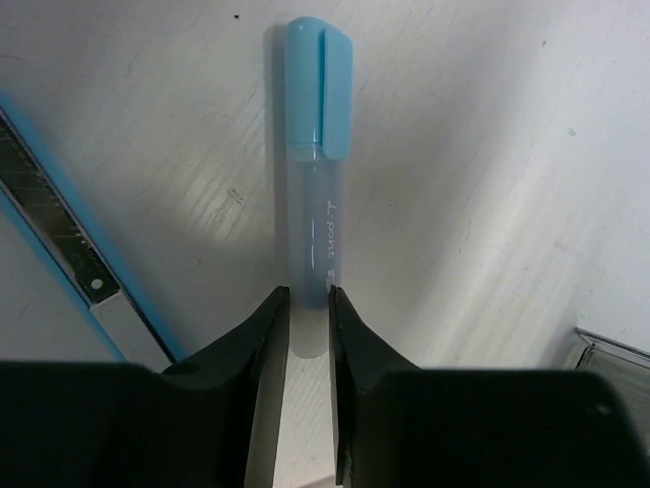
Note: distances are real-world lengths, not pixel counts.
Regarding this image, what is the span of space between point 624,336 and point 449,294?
18.5 cm

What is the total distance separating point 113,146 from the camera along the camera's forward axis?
118 mm

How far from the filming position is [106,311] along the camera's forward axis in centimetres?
12.1

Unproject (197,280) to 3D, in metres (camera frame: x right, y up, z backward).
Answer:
(-0.044, -0.010, -0.138)

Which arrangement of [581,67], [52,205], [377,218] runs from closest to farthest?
[52,205] < [377,218] < [581,67]

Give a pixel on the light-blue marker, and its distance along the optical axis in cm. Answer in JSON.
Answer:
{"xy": [314, 183], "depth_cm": 14.2}

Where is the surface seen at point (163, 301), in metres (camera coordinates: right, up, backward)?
(-0.055, -0.017, -0.134)

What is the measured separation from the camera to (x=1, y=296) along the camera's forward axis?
0.370 ft

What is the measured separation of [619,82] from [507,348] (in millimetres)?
165

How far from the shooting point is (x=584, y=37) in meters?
0.205

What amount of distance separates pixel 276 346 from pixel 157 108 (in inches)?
3.22

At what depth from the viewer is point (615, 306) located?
27.2 centimetres

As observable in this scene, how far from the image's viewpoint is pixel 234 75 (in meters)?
0.130

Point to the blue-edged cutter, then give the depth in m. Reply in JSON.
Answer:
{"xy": [71, 254], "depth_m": 0.115}

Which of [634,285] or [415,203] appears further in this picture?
[634,285]

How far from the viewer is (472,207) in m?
0.191

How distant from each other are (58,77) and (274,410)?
0.108 meters

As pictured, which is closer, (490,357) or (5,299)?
(5,299)

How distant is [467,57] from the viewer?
0.173m

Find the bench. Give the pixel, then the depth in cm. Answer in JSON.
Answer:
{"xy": [488, 203], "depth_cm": 19.6}
